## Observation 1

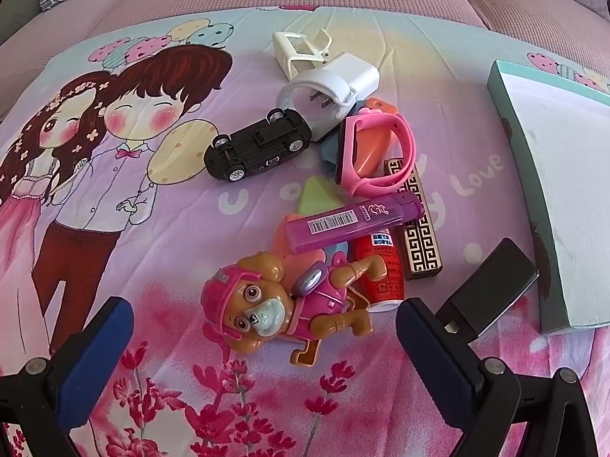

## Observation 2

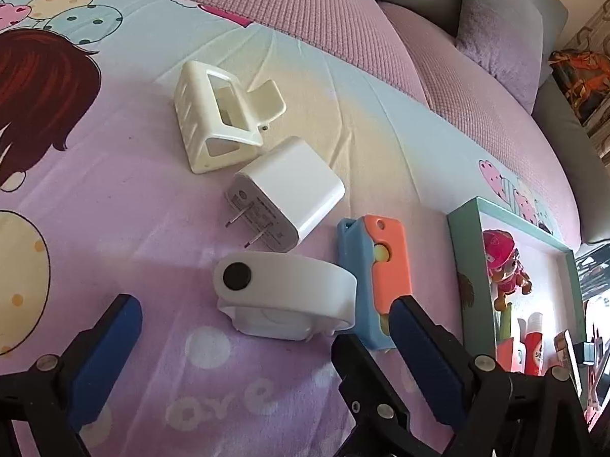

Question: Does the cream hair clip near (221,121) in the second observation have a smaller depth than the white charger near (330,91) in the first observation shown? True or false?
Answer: True

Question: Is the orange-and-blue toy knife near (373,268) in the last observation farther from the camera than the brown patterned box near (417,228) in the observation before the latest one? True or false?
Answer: False

